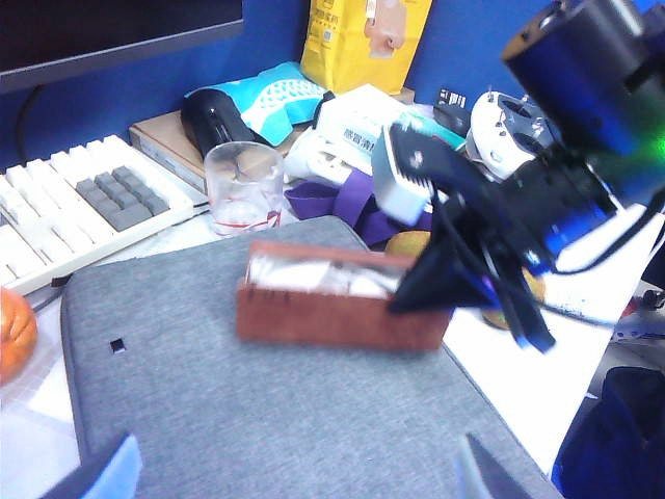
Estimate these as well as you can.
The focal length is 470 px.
Would point x=188, y=475 be more than 170 mm from the camera in this shot? Answer in JSON.
=> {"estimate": true}
Any idea how far point x=26, y=226 is from point x=188, y=475 (mm)? Answer in JSON.
=> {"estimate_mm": 275}
Which sits closer to the camera, point x=26, y=226 or point x=599, y=277, in this frame? Answer in JSON.
=> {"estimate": "point x=26, y=226"}
Is point x=367, y=204 nearer to the camera than point x=227, y=460, or the other way round? Answer in JSON.
=> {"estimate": "point x=227, y=460"}
distance from camera to point x=466, y=284 (mm)? Answer in JSON.
=> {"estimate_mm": 306}
Next, the distance between point x=367, y=204 and point x=493, y=19. (Unit: mm) Answer in JSON.
=> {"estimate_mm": 379}
Camera distance of point x=493, y=19 (mm)? Answer in JSON.
=> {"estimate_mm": 678}
